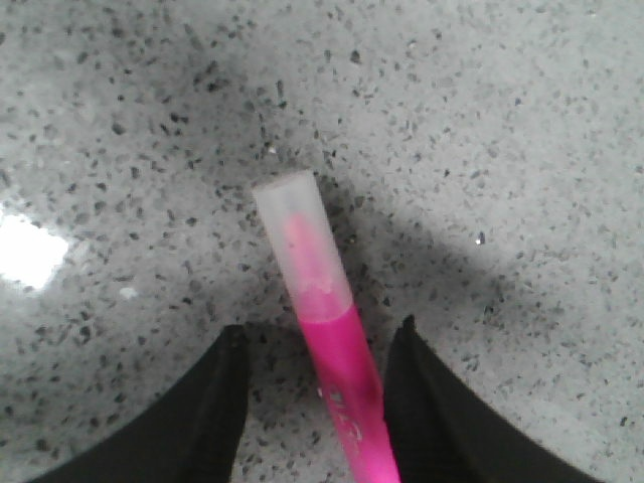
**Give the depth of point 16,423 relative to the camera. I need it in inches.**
4 in.

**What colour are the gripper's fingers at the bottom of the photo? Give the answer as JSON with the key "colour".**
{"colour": "black"}

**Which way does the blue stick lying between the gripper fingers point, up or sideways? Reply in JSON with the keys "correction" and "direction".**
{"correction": "The stick is pink with a whitish end, not blue", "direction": "mostly up, leaning to the left"}

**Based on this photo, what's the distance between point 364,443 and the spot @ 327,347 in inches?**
1 in.

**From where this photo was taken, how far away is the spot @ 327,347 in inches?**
5 in.

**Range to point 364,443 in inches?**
5 in.

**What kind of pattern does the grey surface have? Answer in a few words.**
Speckled with small spots

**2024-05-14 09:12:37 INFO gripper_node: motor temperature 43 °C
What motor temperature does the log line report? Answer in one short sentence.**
The log reports a motor temperature of 43 °C.

